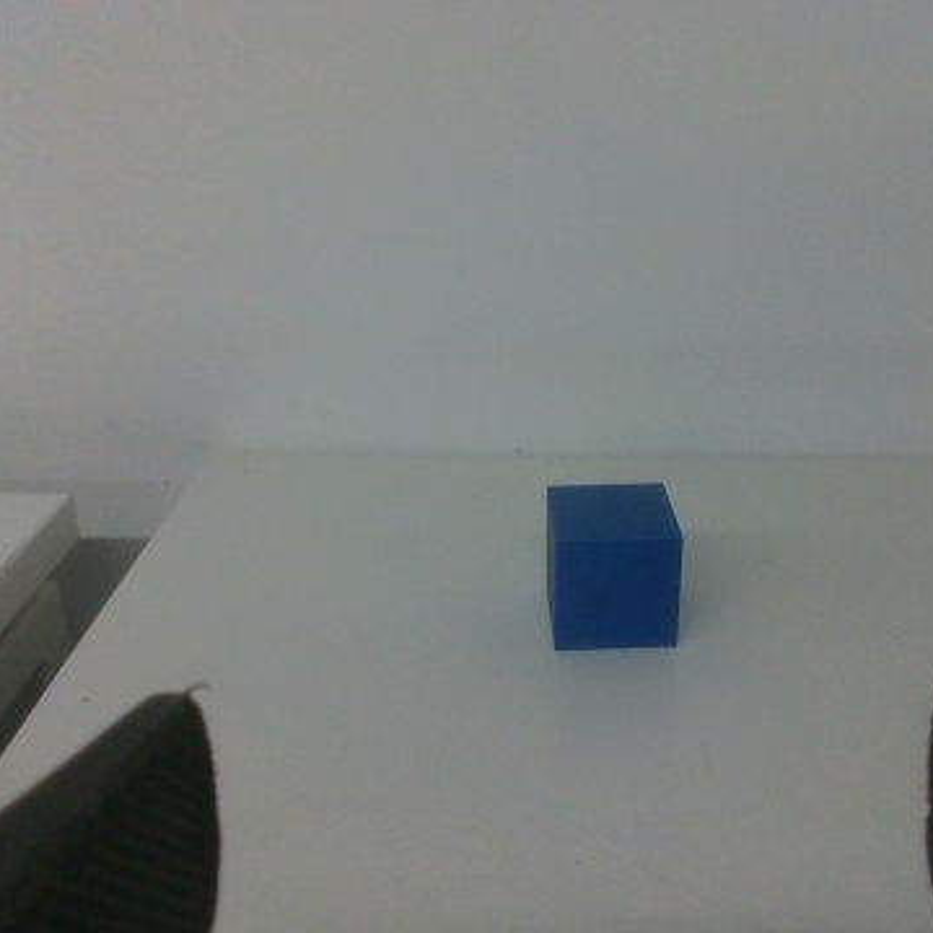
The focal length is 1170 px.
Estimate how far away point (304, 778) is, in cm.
40.0
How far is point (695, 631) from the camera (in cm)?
48.1
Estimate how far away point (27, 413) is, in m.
0.63
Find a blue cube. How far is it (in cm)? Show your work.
Pixel: (612, 522)
Opposite edges: (615, 485), (615, 646)
Size in pixels = 646 − 485 = 161 px
Real size ≈ 6.5 cm
Depth = focal length × real size / size in pixels = 1170 × 6.5 / 161 = 47.2 cm
